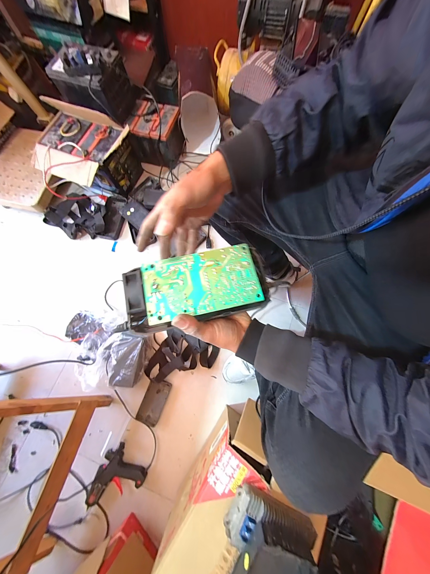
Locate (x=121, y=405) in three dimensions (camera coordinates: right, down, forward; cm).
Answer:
(-35.1, 44.4, 72.2)

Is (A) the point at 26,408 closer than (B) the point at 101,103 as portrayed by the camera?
Yes

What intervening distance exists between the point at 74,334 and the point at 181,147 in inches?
37.67

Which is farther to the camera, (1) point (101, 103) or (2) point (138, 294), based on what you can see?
(1) point (101, 103)

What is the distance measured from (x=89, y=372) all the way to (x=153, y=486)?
1.440 ft

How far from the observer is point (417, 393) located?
0.665 feet

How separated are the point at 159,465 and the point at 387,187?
939mm

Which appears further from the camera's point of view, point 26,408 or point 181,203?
point 26,408

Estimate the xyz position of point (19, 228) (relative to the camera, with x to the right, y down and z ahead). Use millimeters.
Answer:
(-911, -271, 897)

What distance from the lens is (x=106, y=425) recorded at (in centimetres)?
70.7

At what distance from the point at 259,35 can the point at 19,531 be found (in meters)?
1.980

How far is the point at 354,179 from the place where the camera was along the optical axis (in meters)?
0.364

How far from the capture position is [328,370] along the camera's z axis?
247 millimetres

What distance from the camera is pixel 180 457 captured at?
673mm

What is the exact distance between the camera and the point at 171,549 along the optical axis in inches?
15.76

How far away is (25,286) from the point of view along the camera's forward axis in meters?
0.860

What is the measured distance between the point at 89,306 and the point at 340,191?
925 millimetres

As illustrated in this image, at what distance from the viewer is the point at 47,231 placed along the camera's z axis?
2.937ft

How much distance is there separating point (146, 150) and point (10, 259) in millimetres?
805

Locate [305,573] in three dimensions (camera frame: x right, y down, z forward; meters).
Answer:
(0.152, 0.481, 0.324)

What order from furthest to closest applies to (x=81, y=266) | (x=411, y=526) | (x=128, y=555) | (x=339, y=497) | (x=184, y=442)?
1. (x=81, y=266)
2. (x=184, y=442)
3. (x=128, y=555)
4. (x=411, y=526)
5. (x=339, y=497)

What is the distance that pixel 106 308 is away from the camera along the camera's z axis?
817 millimetres

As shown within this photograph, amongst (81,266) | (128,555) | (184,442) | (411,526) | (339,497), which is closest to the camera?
(339,497)
